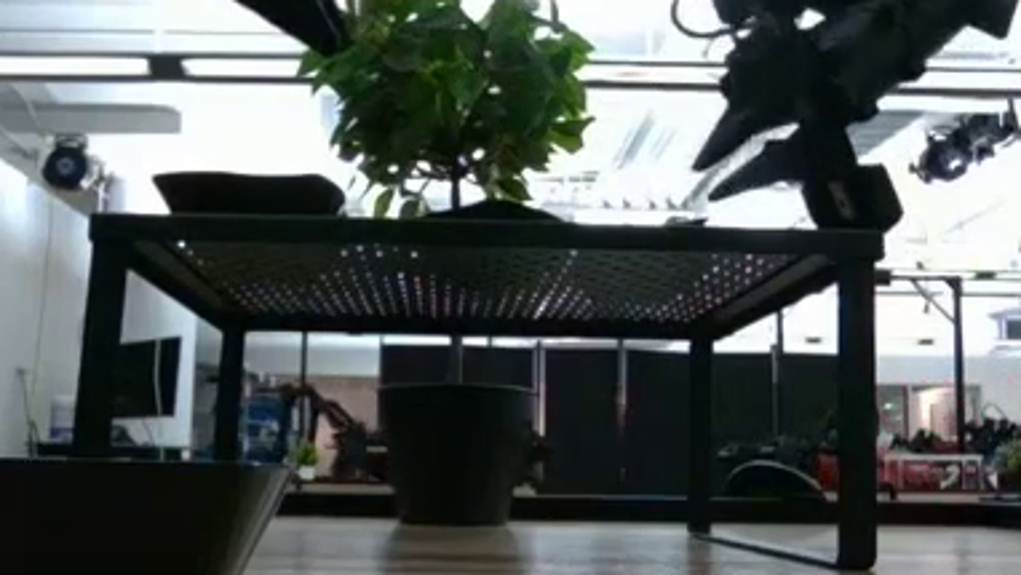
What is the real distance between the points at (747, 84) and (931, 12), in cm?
11.2
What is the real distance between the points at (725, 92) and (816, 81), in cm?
8.8
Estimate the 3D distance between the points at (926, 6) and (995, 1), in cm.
4.7
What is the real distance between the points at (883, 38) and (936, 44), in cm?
4.4
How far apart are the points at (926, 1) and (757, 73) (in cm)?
10.5
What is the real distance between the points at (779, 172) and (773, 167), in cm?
0.5
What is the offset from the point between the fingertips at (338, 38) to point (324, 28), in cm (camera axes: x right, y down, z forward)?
-0.4, 0.4, -2.4
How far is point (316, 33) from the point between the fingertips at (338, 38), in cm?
2.5
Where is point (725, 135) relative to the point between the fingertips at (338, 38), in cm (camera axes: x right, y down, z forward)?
22.5, 5.6, 0.1
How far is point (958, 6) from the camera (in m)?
0.517
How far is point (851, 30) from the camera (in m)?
0.511
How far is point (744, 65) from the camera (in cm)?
52.3
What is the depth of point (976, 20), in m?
0.538
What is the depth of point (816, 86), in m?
0.516
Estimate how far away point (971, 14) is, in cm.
52.7
